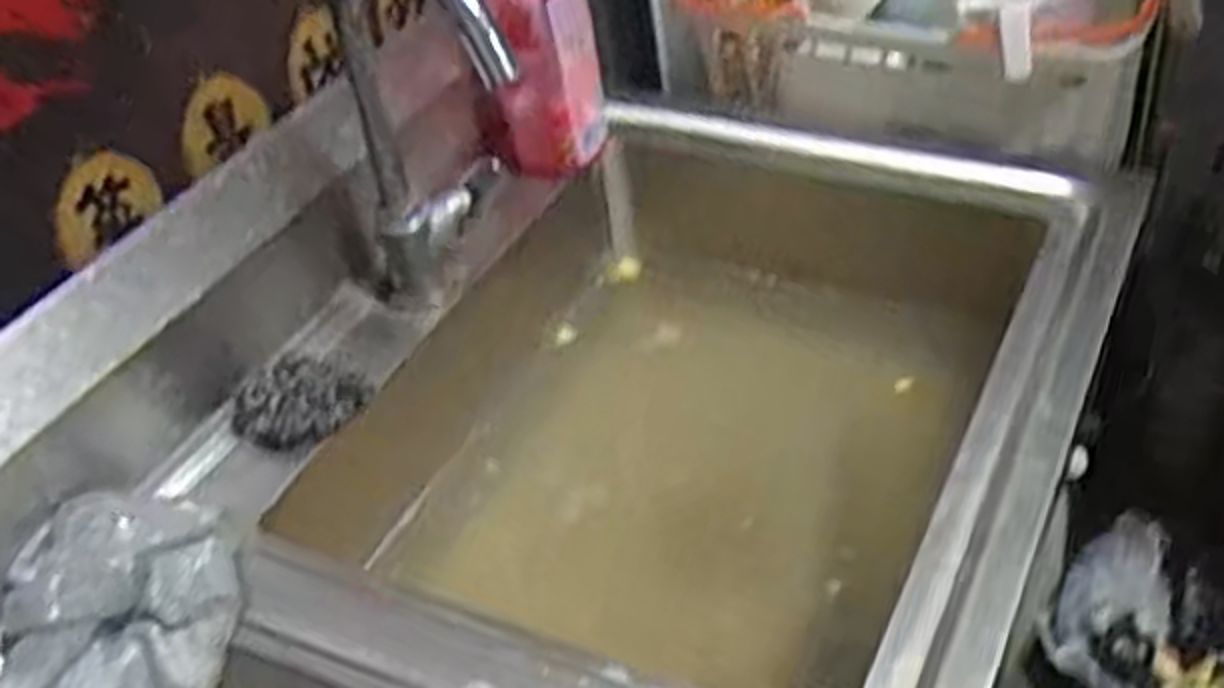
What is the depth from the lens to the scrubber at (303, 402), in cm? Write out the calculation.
Edges: (240, 438), (353, 370)
Physical size parallel to the image plane: about 9.1 cm
Apparent size = sqrt((353 - 240)^2 + (438 - 370)^2) = 132 px
Focal length: about 1220 px
Distance = focal length * physical size / apparent size = 1220 * 9.1 / 132 = 84.1 cm
